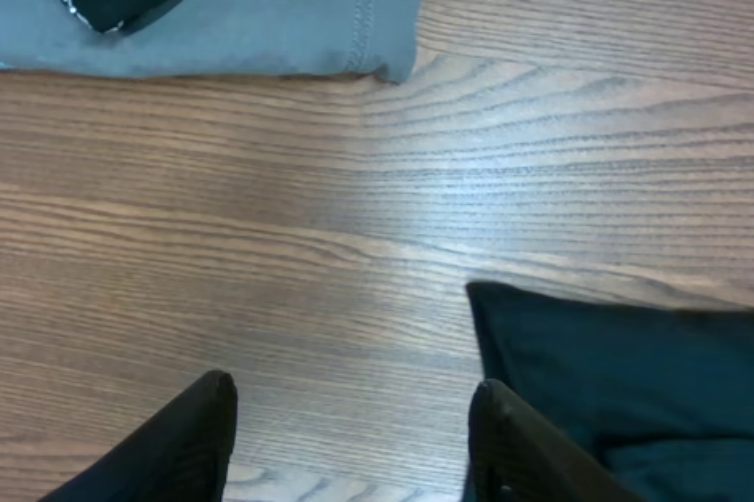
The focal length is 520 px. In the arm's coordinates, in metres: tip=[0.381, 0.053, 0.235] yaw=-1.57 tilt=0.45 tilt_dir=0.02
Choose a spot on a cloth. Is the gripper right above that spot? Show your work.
Cloth: at (709, 400)
Spot straight below the gripper: (359, 263)
Error right in the image: about 0.221 m
Error up in the image: about -0.083 m
Image right, in the arm's axes = (cos(yaw), sin(yaw)) = (cos(-1.57), sin(-1.57)) = (0.001, -1.000)
Image up, in the arm's axes = (-sin(yaw), cos(yaw)) = (1.000, 0.001)
Move = error right * image right + error up * image up = 0.221 * (0.001, -1.000) + (-0.083) * (1.000, 0.001) = (-0.083, -0.221) m
Goal = tip + move = (0.381, 0.053) + (-0.083, -0.221) = (0.298, -0.168) m
Length of the move = sqrt((-0.083)^2 + (-0.221)^2) = 0.236 m
Lined up (within 0.02 m)? 0.236 >= 0.02, so no
